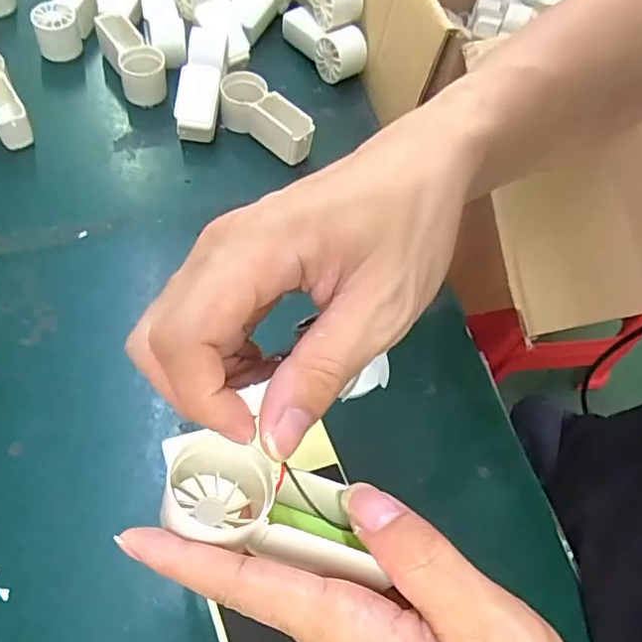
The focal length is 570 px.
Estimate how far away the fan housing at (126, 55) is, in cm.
50.9
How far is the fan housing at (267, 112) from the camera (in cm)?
48.0
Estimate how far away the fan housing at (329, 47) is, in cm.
51.9
